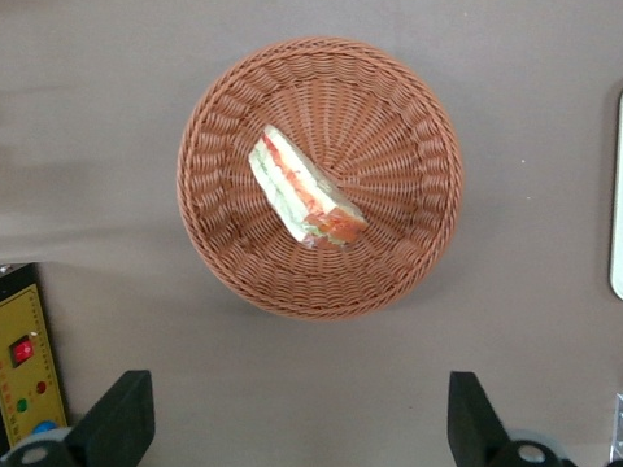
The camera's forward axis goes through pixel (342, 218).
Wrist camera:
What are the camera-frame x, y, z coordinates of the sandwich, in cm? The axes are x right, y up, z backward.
(-3.6, 2.6, -46.4)
